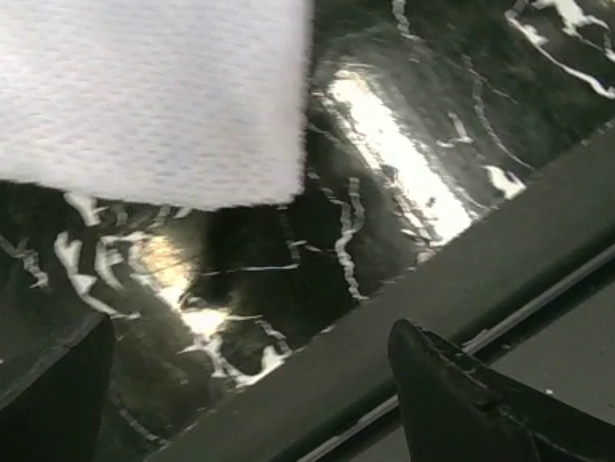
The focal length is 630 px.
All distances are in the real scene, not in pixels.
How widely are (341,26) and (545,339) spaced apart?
12.7cm

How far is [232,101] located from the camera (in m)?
0.195

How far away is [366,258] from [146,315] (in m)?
0.081

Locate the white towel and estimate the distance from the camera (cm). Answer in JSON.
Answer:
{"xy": [18, 29], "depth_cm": 18.8}

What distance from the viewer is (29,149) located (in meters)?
0.190

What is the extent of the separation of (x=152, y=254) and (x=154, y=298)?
0.016 meters

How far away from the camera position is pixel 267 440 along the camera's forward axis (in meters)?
0.227

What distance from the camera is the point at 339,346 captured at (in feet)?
0.729

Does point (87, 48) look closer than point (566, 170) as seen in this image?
Yes

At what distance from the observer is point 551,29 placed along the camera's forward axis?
0.206m

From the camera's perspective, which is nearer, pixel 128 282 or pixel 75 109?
pixel 75 109

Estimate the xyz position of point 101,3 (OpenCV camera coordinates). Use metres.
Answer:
(-0.063, -0.069, 0.188)

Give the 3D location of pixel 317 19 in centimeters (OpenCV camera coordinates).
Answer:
(0.3, -6.8, 20.5)

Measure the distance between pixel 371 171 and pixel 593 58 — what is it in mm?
78

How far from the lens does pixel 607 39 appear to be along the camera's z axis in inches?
8.13

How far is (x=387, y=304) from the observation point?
220mm

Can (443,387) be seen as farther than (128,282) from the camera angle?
No

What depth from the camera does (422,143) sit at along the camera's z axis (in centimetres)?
21.1
